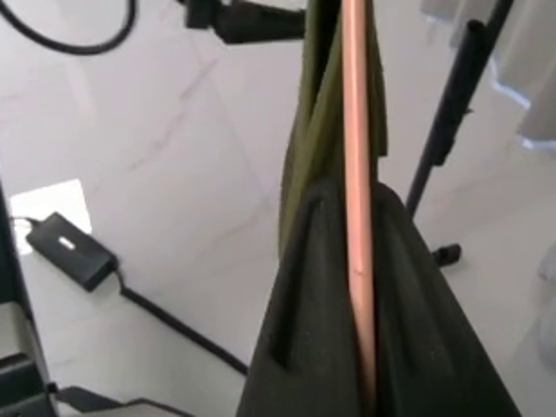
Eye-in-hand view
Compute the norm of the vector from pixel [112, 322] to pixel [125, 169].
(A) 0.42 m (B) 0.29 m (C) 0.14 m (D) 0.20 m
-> (A) 0.42 m
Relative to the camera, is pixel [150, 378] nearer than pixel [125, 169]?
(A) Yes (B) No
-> (A) Yes
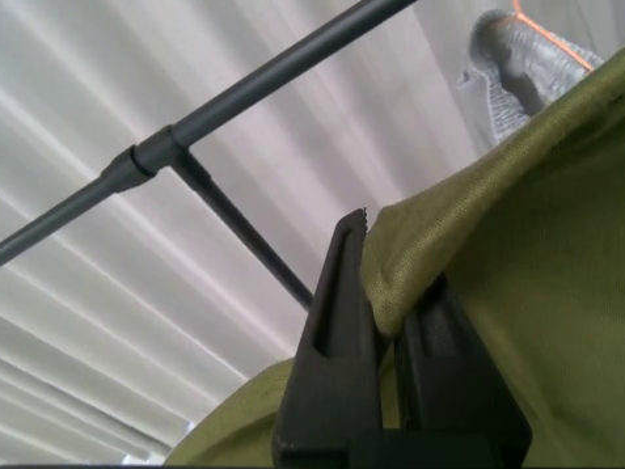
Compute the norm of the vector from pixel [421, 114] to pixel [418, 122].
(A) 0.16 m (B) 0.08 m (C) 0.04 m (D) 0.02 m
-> (D) 0.02 m
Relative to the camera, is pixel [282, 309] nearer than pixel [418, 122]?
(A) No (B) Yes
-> (A) No
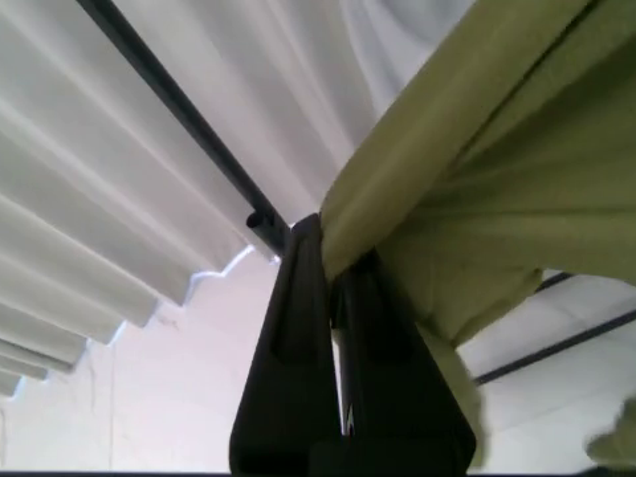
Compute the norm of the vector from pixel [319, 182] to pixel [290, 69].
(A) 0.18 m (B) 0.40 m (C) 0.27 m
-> (B) 0.40 m
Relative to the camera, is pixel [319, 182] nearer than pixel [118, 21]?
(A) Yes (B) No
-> (B) No
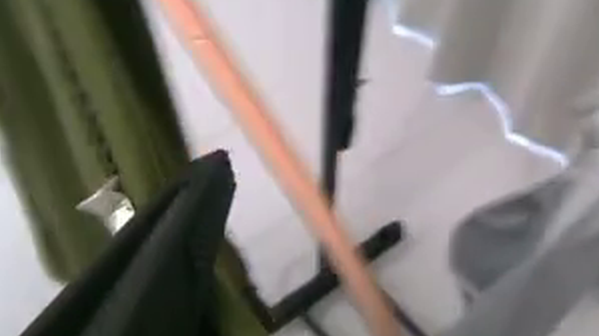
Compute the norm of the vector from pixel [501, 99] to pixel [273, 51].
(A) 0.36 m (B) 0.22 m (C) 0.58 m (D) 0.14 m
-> (C) 0.58 m
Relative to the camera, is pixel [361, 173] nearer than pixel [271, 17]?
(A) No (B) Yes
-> (B) Yes
